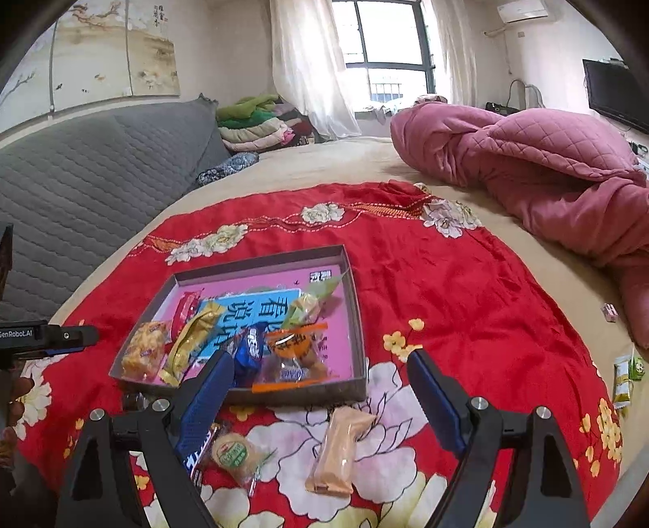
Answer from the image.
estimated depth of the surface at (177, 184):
1054 mm
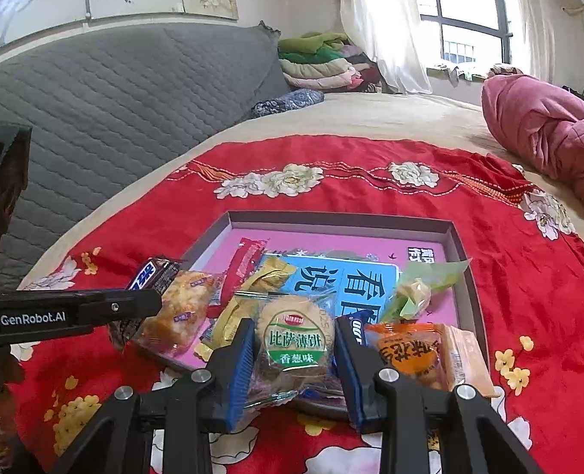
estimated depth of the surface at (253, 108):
1196 mm
